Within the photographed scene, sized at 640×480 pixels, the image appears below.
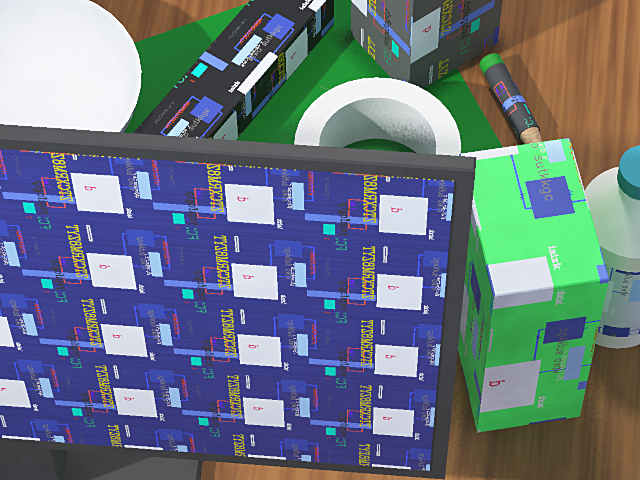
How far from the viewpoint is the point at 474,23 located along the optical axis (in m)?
1.429

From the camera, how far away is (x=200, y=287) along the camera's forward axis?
1.037 m

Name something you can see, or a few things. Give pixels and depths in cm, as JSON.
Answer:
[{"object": "marker", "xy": [510, 99], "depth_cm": 142.8}]

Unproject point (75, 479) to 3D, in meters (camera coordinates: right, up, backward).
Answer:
(-0.149, -0.146, -1.289)

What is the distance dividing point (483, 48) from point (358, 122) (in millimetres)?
116

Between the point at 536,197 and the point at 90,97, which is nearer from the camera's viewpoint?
the point at 536,197

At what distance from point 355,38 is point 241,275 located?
479 mm

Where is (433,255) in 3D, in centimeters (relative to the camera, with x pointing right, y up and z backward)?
(5.3, -0.7, -99.1)

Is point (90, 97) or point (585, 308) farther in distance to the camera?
point (90, 97)

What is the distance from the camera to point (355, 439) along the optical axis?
116.5 centimetres

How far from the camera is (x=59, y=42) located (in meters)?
1.451

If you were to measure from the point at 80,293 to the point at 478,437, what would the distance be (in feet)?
1.158

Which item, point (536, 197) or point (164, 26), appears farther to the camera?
point (164, 26)

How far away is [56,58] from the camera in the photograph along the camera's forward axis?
4.768 ft

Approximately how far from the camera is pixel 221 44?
56.05 inches

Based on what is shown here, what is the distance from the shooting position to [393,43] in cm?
142.0

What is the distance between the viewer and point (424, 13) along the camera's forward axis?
1376 mm

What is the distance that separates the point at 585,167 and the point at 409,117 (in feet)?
0.409
